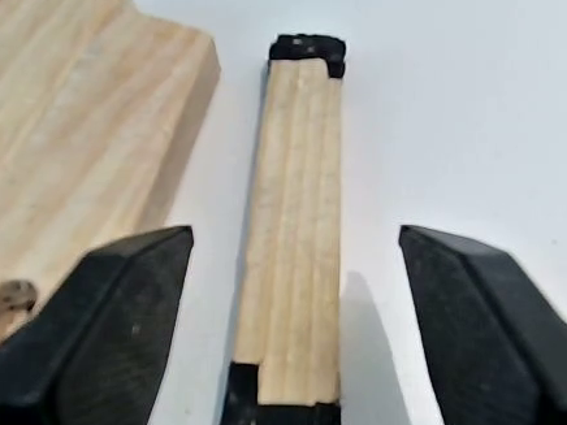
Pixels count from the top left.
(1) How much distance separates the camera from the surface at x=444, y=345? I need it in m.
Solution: 0.075
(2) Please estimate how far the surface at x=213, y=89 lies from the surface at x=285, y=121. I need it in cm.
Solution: 3.3
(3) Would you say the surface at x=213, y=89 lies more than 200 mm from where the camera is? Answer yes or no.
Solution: No.
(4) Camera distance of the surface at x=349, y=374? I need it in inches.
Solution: 3.8
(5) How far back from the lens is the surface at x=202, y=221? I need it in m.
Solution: 0.119
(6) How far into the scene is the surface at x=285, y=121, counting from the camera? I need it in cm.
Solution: 12.8
